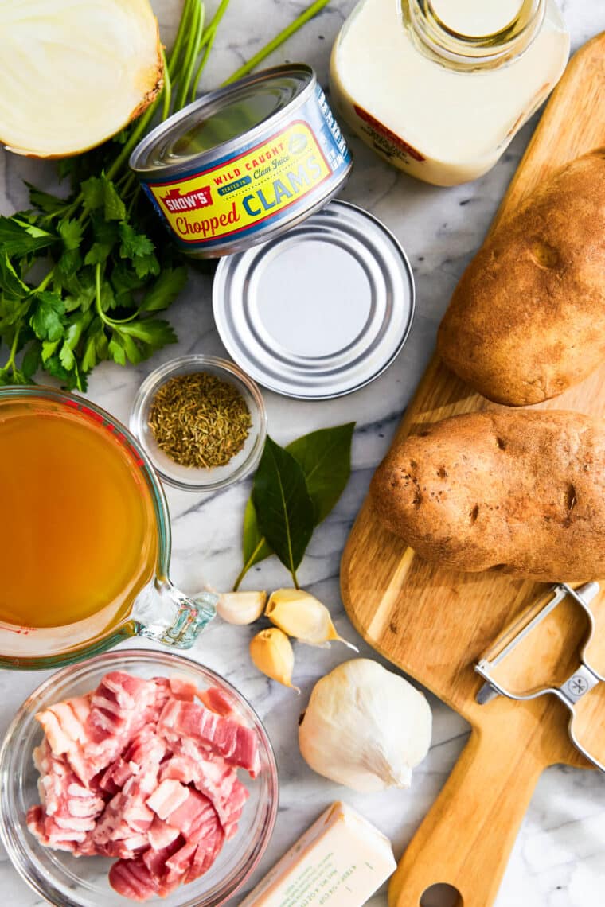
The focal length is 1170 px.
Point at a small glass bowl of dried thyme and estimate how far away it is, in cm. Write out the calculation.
Location: (201, 422)
Edges: (161, 367), (240, 477)
Size in pixels = √((240 − 161)² + (477 − 367)²) = 135 px
Actual size ≈ 6.1 cm
Distance from the camera = focal length × actual size ÷ size in pixels = 1170 × 6.1 ÷ 135 = 52.9 cm
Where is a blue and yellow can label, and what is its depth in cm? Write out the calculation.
Location: (255, 182)
Edges: (169, 226), (343, 138)
Size in pixels = √((343 − 169)² + (226 − 138)²) = 195 px
Actual size ≈ 7.7 cm
Distance from the camera = focal length × actual size ÷ size in pixels = 1170 × 7.7 ÷ 195 = 46.2 cm
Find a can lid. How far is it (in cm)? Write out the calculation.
Location: (318, 305)
Edges: (228, 352), (407, 258)
Size in pixels = √((407 − 228)² + (352 − 258)²) = 202 px
Actual size ≈ 8.9 cm
Distance from the camera = focal length × actual size ÷ size in pixels = 1170 × 8.9 ÷ 202 = 51.5 cm
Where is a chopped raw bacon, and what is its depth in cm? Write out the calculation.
Location: (143, 778)
Edges: (27, 820), (255, 740)
Size in pixels = √((255 − 27)² + (820 − 740)²) = 242 px
Actual size ≈ 10.4 cm
Distance from the camera = focal length × actual size ÷ size in pixels = 1170 × 10.4 ÷ 242 = 50.3 cm
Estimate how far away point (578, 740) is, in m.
0.52
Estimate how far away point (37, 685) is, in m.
0.53
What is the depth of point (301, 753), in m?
0.53
